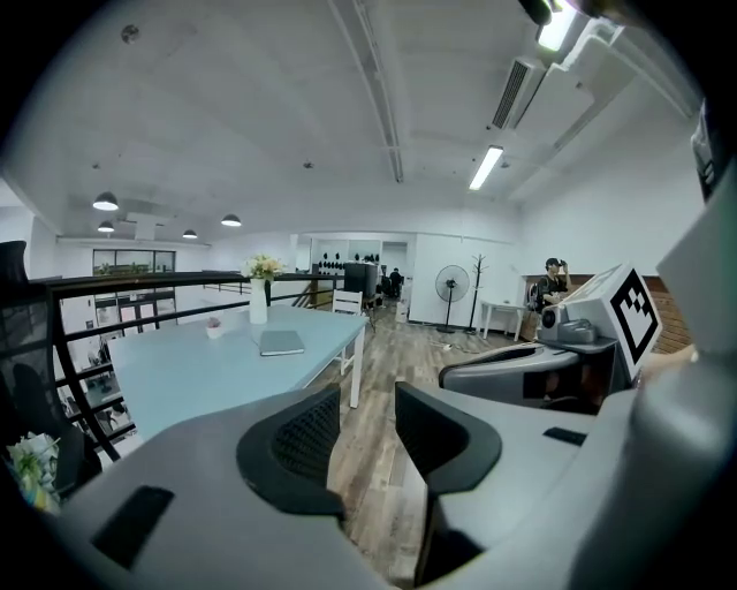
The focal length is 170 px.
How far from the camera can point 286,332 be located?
73.1 cm

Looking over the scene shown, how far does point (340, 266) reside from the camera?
18.758ft

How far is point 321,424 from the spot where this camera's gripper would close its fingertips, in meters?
0.047

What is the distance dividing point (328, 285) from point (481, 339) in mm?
4375

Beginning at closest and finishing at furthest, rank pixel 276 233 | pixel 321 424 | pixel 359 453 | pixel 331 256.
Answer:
pixel 321 424
pixel 359 453
pixel 276 233
pixel 331 256

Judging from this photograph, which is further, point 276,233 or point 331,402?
point 276,233

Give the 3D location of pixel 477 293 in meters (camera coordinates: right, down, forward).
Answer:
(2.403, -0.075, 3.482)

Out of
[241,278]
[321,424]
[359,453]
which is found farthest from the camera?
[241,278]

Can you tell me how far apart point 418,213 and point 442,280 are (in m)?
1.648

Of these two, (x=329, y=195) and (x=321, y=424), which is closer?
(x=321, y=424)

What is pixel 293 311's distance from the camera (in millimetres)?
1179

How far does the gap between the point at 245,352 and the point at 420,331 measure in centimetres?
338.1

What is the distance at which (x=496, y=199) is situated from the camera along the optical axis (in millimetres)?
3250

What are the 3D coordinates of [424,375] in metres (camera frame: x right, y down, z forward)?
(0.638, 0.902, 1.845)

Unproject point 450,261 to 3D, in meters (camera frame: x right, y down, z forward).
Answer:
(1.841, -0.801, 3.643)

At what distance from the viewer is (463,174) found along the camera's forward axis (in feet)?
9.893

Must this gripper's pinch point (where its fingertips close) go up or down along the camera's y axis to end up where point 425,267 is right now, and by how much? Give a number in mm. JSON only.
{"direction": "up", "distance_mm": 707}

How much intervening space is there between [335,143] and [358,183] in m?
1.441

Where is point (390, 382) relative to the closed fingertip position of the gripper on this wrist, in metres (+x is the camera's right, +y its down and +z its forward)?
(0.222, 0.831, 1.572)

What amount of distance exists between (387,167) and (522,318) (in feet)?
14.332

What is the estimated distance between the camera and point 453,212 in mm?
3544

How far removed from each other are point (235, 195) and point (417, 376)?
20.310 feet

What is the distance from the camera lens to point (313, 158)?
305.8 cm

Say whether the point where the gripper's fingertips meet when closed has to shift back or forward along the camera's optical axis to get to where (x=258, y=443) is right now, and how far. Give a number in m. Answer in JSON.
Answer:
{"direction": "back", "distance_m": 0.065}

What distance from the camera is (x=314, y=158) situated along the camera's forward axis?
3074mm

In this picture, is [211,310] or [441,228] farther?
[441,228]

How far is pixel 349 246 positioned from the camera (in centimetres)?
571.1
